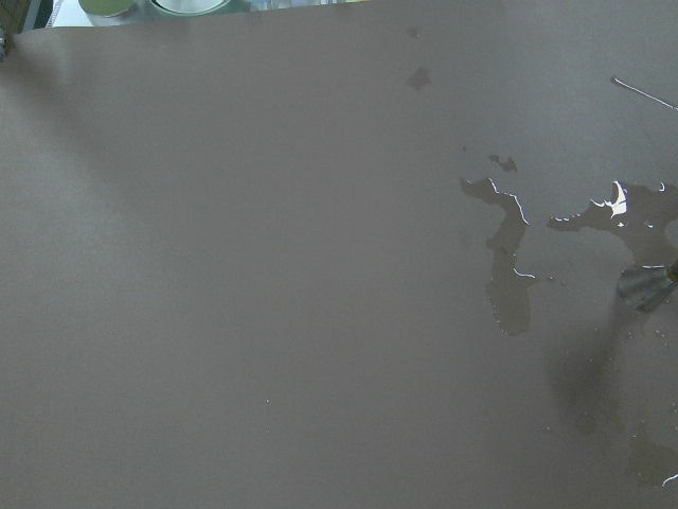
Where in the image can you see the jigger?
(648, 287)

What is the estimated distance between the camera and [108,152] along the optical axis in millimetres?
490

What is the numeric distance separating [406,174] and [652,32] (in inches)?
12.80

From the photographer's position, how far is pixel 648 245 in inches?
18.10

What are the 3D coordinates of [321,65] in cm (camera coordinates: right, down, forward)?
(-1.9, -20.3, 52.1)

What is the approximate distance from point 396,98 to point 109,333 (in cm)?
35.7

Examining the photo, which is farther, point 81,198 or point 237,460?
point 81,198

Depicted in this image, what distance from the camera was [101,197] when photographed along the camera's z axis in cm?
47.5

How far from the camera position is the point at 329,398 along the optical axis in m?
0.418

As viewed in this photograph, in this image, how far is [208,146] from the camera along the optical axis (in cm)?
49.1

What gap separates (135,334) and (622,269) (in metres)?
0.445

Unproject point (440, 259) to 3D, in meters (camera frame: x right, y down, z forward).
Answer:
(0.093, 0.002, 0.456)

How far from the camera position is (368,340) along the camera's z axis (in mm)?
433

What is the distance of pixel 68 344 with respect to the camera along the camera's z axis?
0.432 metres

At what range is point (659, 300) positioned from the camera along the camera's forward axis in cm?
43.5

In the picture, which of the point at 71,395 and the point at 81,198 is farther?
the point at 81,198

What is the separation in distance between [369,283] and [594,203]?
0.762ft

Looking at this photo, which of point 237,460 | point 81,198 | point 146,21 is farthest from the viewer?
point 146,21
